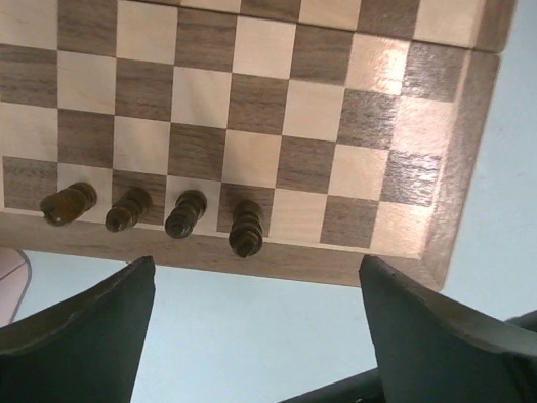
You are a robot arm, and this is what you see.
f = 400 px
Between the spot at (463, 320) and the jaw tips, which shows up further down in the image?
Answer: the spot at (463, 320)
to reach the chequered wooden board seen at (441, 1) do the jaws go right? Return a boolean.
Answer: true
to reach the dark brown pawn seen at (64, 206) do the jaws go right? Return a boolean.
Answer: false
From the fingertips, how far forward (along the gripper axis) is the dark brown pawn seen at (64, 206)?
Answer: 1.7 inches
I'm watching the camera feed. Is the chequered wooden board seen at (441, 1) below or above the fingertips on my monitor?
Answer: above
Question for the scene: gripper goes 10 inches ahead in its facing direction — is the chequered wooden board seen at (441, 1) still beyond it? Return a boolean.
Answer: false
